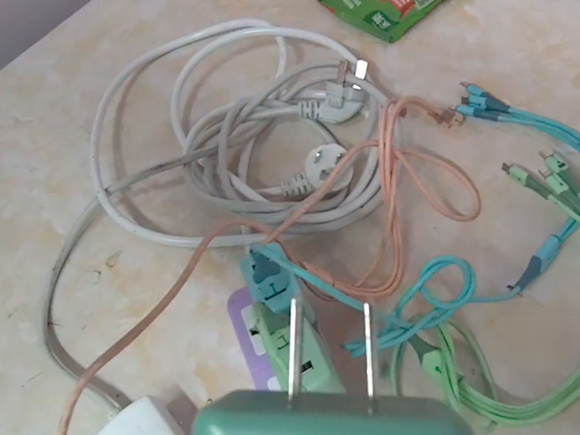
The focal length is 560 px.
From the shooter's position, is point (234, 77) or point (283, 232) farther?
point (234, 77)

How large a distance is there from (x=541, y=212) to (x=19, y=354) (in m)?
0.383

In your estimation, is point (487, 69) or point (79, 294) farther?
point (487, 69)

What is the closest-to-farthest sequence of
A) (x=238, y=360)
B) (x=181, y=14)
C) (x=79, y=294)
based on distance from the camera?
(x=238, y=360)
(x=79, y=294)
(x=181, y=14)

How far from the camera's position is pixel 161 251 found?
436 millimetres

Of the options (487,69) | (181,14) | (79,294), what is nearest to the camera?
(79,294)

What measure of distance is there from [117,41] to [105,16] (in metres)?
0.048

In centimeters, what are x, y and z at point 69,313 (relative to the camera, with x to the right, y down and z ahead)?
(-16.3, 6.9, 42.5)

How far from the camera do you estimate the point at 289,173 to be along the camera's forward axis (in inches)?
17.74

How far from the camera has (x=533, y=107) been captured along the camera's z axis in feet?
1.405

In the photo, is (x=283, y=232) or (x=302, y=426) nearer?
(x=302, y=426)

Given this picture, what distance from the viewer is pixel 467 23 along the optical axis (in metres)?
0.495

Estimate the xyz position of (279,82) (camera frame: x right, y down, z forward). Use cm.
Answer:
(-0.7, -10.0, 47.2)

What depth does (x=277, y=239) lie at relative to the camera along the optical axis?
402 millimetres

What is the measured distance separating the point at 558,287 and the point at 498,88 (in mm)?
171

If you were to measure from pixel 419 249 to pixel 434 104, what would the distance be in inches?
4.88

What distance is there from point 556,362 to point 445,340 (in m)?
0.073

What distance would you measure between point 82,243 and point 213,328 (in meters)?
0.142

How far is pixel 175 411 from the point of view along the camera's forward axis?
0.359 metres

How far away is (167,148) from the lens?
1.625 feet

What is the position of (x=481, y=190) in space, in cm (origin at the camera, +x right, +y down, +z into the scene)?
(13.8, -1.7, 39.9)

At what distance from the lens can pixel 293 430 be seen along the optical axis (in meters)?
0.076

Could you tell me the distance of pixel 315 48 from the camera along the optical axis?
1.702 ft
